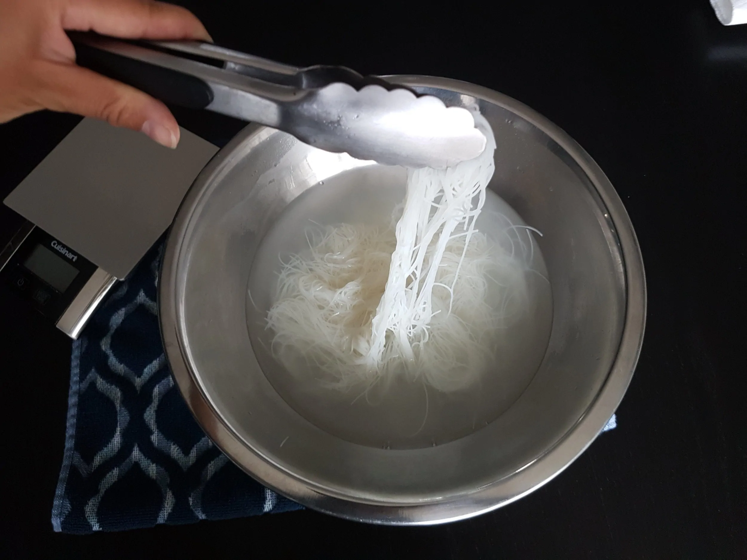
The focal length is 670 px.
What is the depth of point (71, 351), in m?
0.45
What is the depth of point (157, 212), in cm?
47.2
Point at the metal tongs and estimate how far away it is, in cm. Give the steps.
Pixel: (294, 99)
Edges: (73, 42), (483, 146)
Span in pixels = sqrt((483 - 73)^2 + (146 - 42)^2) = 423 px
Actual span ≈ 19.9 cm
Distance = focal length * actual span / span in pixels = 670 * 19.9 / 423 = 31.5 cm
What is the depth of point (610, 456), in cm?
43.8
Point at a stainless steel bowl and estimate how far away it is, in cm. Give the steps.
Pixel: (455, 464)
Edges: (163, 337), (641, 311)
Span in pixels = sqrt((641 - 163)^2 + (337 - 311)^2) = 479 px
Actual span ≈ 28.6 cm
Distance = focal length * actual span / span in pixels = 670 * 28.6 / 479 = 40.0 cm
